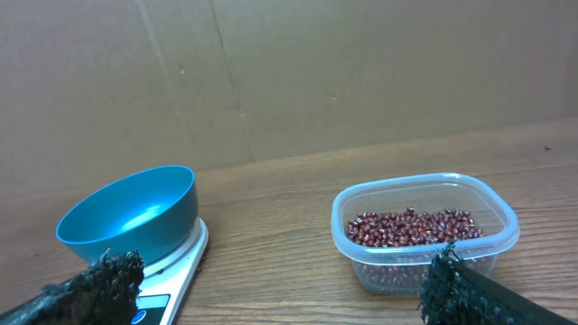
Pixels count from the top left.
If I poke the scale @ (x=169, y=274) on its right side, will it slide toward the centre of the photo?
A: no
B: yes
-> A
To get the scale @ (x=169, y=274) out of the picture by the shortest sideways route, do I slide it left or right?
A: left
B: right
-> A
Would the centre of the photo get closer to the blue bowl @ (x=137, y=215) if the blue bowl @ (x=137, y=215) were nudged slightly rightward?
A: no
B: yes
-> B
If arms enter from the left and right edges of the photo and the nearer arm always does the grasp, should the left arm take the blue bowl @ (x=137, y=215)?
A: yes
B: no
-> A
